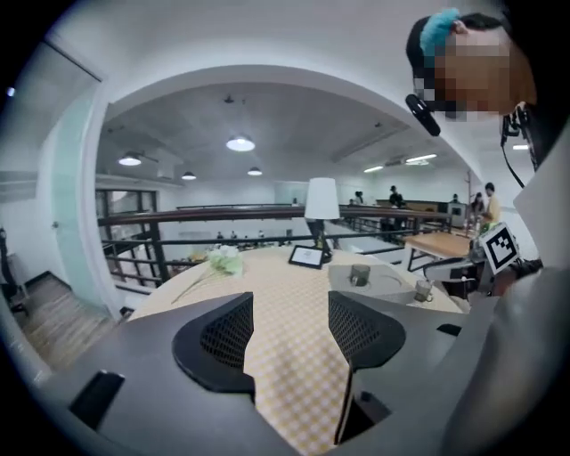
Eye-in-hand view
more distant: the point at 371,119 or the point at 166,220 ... The point at 371,119.
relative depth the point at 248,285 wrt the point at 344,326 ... 13.6 inches.
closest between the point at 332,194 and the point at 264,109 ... The point at 332,194.
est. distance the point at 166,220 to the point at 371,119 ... 175.8 inches.
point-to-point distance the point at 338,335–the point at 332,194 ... 20.8 inches.
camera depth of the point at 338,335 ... 3.0 inches.
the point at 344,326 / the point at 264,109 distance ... 145.3 inches.
